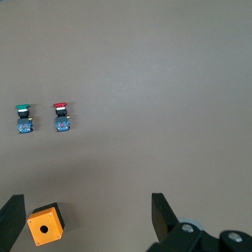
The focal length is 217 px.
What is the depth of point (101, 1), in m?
0.603
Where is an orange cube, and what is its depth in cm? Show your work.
Position in the image: (46, 224)
Edges: (30, 230), (61, 219)
Apparent size = √((61 - 30)² + (230 - 219)²) = 33 px
True size ≈ 8.7 cm
Distance from the camera = focal length · true size / apparent size = 217 · 8.7 / 33 = 57.2 cm
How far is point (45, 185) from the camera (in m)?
0.632
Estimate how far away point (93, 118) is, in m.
0.622
